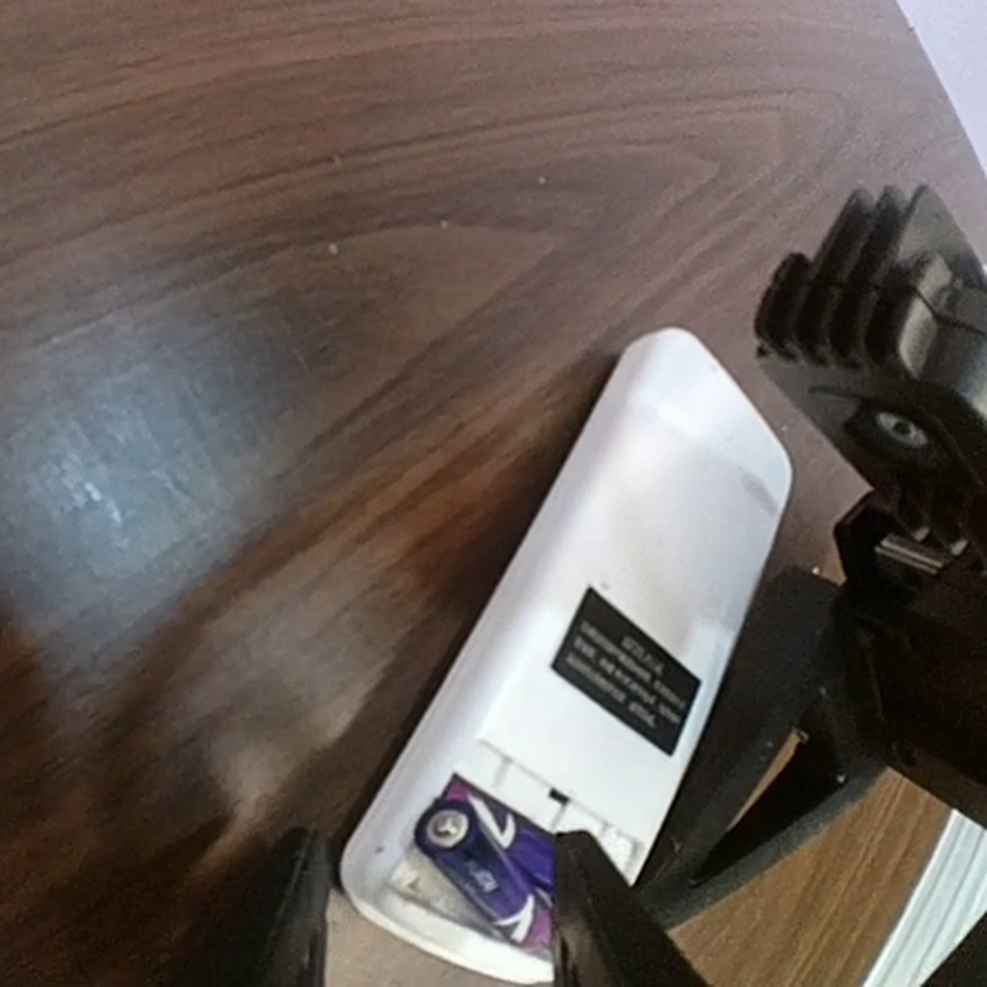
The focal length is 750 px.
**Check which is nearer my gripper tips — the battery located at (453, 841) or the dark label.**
the battery

